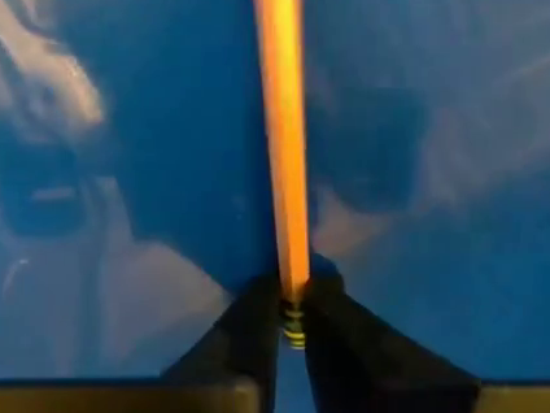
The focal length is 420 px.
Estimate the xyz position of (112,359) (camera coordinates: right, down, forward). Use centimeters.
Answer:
(-3.8, 3.6, 9.4)

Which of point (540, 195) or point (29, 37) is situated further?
point (540, 195)

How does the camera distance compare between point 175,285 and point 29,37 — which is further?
point 175,285

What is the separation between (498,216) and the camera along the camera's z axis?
0.095 m

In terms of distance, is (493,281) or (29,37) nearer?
(29,37)

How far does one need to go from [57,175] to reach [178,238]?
0.025m

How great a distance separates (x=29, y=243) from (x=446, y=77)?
0.282ft

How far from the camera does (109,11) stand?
6.5 cm

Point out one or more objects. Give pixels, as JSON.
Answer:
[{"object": "thin orange strip", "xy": [282, 139]}]

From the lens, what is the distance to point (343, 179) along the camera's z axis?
8.5 centimetres

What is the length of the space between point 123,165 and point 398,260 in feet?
0.205

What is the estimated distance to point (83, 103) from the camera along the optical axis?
0.070 metres

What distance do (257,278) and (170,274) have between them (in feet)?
0.062

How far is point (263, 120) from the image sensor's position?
7.7cm

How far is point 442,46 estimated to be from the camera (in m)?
0.077

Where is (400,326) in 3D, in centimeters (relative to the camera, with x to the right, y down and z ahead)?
(3.1, 3.0, 10.5)

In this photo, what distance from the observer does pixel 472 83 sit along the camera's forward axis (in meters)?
0.081

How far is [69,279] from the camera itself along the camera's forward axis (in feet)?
0.274
